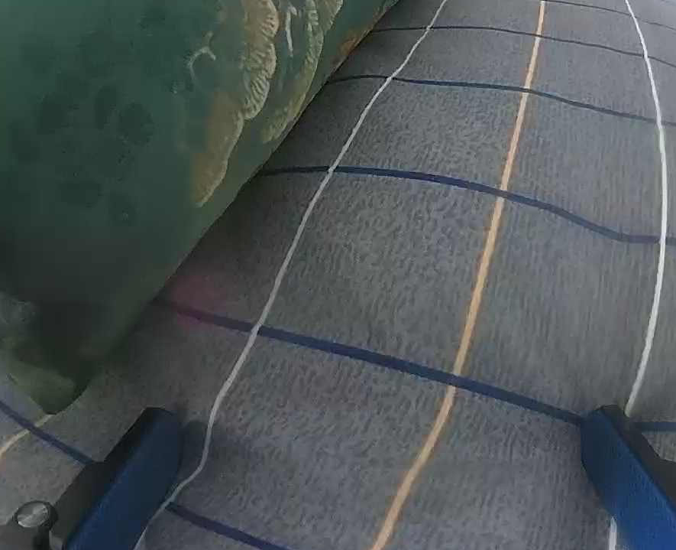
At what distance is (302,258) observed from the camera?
0.127 meters

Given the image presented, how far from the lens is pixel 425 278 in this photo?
11.7cm

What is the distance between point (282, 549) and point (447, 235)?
0.088m

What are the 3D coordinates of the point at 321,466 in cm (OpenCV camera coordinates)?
(-0.4, 4.2, 9.9)

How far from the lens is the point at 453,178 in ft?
0.436

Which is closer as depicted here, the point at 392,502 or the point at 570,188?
the point at 392,502

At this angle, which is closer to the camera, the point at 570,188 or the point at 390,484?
the point at 390,484

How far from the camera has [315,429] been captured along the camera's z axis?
10.4cm

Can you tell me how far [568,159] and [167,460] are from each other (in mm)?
141

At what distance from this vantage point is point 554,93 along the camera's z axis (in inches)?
5.88

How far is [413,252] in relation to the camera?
0.122 metres

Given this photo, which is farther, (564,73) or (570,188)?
(564,73)

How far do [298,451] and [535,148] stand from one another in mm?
112

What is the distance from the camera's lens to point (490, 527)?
8.4 centimetres

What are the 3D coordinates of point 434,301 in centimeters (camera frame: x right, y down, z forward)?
(2.4, 0.6, 11.4)

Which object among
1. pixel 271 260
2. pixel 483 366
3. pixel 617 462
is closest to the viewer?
pixel 617 462

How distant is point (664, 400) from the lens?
0.294 ft

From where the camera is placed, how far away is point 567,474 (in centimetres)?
8.7

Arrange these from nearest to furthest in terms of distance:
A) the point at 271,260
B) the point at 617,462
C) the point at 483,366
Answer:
the point at 617,462
the point at 483,366
the point at 271,260

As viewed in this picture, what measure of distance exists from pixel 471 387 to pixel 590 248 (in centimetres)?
5.1

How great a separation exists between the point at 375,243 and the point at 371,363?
33 millimetres

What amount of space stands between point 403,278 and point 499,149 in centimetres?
5.6

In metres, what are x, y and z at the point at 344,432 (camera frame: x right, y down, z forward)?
(0.001, 0.036, 0.102)
